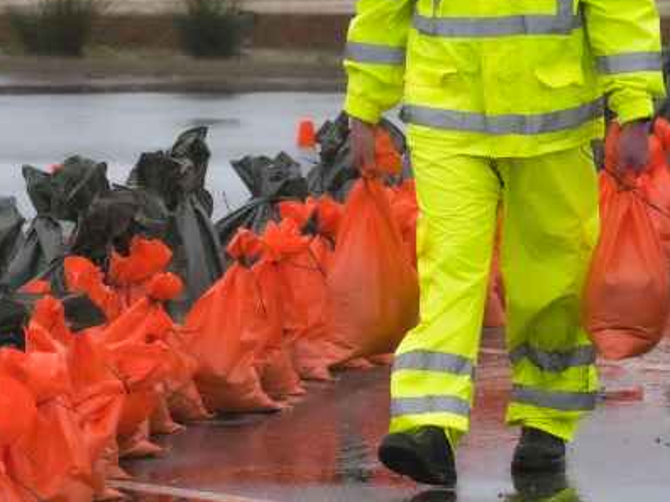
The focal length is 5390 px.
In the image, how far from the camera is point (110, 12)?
2132 inches

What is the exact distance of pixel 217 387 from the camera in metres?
16.3

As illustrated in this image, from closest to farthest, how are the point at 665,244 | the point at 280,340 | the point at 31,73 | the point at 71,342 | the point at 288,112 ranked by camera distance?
the point at 71,342 → the point at 280,340 → the point at 665,244 → the point at 288,112 → the point at 31,73

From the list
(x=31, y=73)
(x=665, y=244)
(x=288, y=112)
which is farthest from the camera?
(x=31, y=73)

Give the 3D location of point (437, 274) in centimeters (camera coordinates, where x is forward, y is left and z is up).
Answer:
(1426, -27, -6)

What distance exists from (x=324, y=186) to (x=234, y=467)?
543cm

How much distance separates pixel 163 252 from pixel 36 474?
3458 mm

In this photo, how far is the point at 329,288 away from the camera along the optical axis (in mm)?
17736

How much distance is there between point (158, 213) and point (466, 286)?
3658 millimetres

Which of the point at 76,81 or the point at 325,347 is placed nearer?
the point at 325,347

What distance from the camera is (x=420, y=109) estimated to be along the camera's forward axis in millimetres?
14429

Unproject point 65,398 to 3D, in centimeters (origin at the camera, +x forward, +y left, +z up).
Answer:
(1335, 67, -36)

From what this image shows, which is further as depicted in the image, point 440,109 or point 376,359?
point 376,359

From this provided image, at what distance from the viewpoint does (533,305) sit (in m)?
14.8

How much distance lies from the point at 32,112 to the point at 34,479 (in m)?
27.2

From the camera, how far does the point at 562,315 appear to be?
14.9m

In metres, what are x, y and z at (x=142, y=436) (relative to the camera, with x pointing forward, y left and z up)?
(15.29, 0.54, -0.53)

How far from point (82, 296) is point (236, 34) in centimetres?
3308

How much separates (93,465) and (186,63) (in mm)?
34425

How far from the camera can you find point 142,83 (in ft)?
150

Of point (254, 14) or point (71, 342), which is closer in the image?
point (71, 342)

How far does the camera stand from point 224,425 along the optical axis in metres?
16.3

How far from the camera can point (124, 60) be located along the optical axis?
48.6 m
